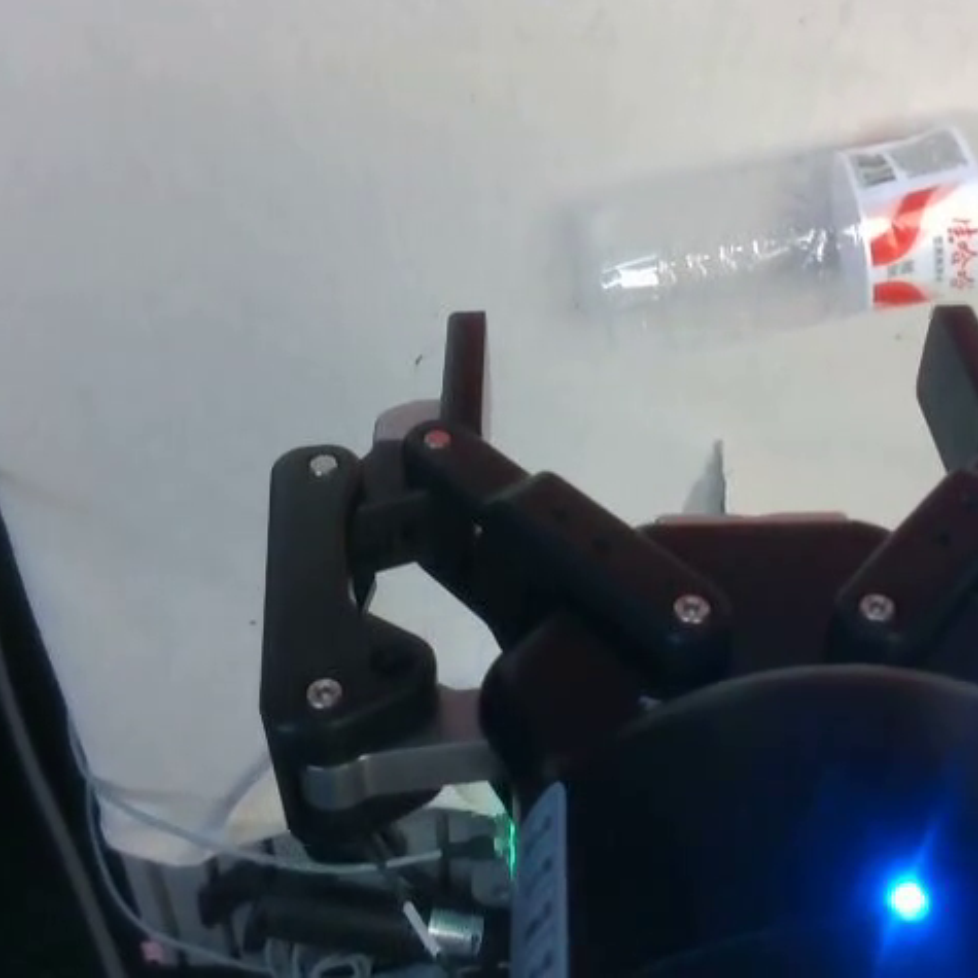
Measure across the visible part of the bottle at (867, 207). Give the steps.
Real size ≈ 6.8 cm
Edge pixels: (854, 145), (889, 305)
Apparent size = √((889 − 854)² + (305 − 145)²) = 164 px
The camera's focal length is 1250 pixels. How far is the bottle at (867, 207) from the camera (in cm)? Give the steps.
Distance from the camera = focal length × real size / apparent size = 1250 × 6.8 / 164 = 51.8 cm
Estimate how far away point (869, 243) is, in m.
0.49
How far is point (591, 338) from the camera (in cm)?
59.1
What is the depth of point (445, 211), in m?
0.55
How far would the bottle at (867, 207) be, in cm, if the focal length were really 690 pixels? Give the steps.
Distance from the camera = focal length × real size / apparent size = 690 × 6.8 / 164 = 28.6 cm
